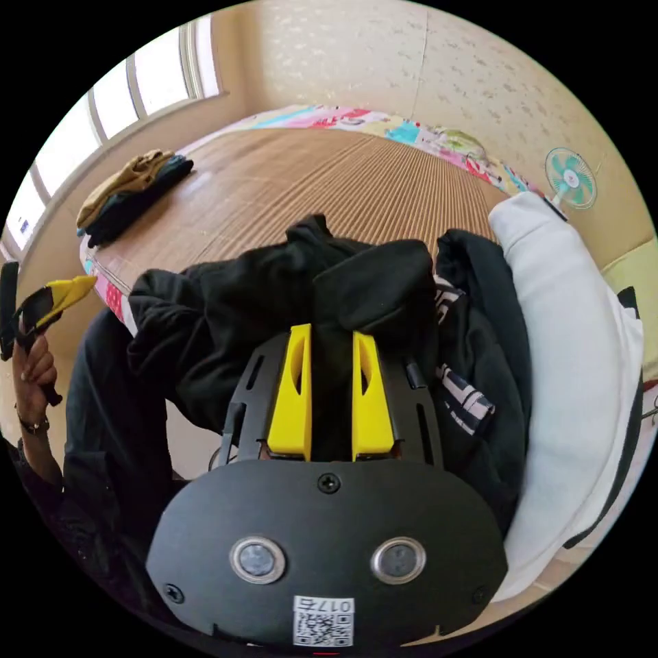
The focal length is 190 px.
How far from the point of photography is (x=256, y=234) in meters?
0.235

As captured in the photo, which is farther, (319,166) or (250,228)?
(319,166)

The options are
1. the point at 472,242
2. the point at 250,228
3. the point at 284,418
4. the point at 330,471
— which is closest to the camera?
the point at 330,471

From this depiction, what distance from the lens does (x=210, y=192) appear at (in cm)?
28.8

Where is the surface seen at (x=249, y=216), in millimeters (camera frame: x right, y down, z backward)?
(-125, -186, -250)

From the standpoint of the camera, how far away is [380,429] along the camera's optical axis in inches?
2.54

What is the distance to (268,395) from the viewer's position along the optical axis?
0.248 ft

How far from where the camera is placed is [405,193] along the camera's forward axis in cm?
28.3

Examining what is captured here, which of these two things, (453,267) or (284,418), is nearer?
(284,418)

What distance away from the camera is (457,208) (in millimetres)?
282

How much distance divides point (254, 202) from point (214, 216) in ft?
0.236

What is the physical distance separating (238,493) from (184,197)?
531 mm

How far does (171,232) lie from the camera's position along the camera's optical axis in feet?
0.814

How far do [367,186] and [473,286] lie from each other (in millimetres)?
261

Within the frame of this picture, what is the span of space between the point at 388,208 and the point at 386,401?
1.006ft

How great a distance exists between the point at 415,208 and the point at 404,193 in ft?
0.163

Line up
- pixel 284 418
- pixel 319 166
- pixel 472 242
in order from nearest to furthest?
pixel 284 418 → pixel 472 242 → pixel 319 166

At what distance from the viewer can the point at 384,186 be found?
0.954ft

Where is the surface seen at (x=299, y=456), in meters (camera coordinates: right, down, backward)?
(-0.011, 0.041, -0.059)

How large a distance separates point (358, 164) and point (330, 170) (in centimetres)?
7.5

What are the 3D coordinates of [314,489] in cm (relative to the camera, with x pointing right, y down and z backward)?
(-0.4, 4.1, -4.3)

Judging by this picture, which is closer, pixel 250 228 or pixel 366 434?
pixel 366 434

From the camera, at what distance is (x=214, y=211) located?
0.260 m
